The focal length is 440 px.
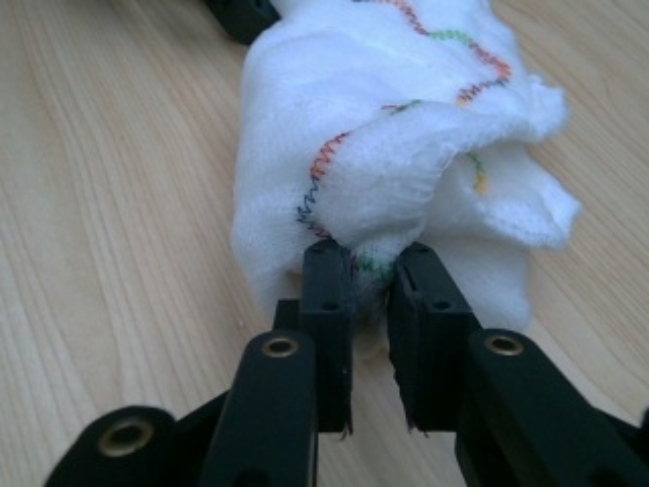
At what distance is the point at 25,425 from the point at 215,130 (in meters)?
0.11

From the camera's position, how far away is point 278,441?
5.1 cm

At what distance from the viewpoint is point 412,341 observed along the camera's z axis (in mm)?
78

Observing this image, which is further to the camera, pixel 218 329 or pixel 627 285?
pixel 627 285

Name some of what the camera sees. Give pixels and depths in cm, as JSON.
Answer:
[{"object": "cloth", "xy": [388, 153], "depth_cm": 8.6}]

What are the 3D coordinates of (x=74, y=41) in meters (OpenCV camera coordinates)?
(-0.099, -0.080, 0.175)

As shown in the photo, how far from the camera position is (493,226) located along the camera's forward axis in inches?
3.94

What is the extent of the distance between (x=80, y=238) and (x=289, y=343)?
9.8 cm

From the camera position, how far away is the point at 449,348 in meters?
0.07

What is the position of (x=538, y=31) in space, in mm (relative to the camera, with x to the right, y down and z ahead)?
(105, -104, 214)

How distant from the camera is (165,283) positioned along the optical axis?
0.13 meters

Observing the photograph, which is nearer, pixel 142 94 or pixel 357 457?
pixel 357 457

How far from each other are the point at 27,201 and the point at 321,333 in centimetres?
11.8

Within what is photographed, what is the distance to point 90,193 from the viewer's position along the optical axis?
0.470 feet

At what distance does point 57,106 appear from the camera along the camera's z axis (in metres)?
0.16

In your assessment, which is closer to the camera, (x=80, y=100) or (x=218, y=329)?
(x=218, y=329)

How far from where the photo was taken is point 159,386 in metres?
0.12

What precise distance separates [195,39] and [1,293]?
0.396ft
